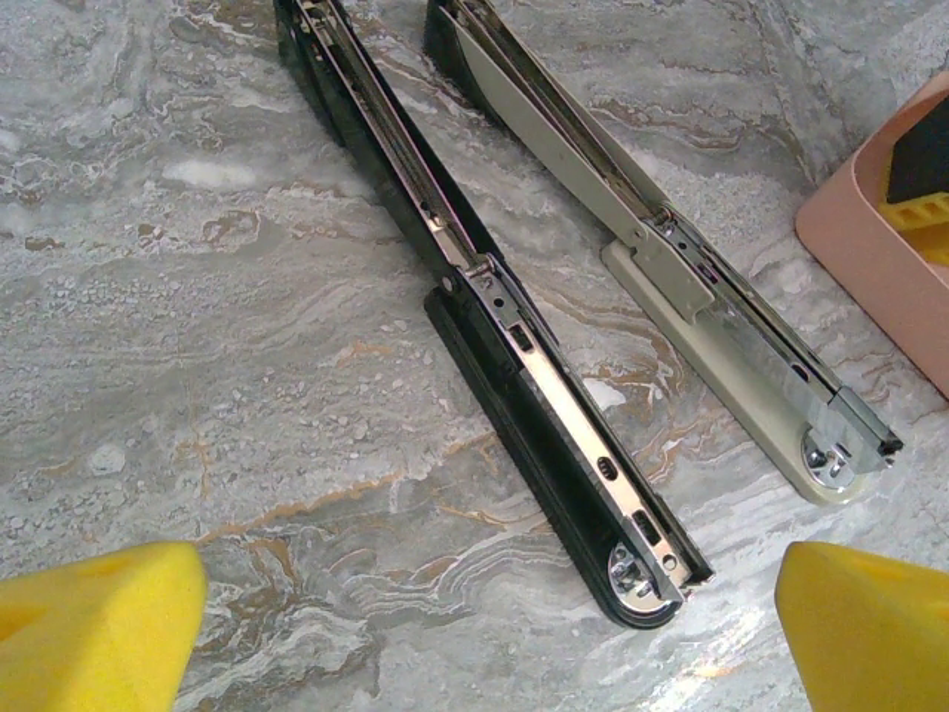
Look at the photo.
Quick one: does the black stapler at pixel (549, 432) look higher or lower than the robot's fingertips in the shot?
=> higher
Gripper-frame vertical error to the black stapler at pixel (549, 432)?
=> down: 45 millimeters
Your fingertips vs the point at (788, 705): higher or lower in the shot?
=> higher
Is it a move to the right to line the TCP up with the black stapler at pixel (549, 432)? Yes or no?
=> yes
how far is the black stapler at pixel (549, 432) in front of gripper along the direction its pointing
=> about 111 millimeters
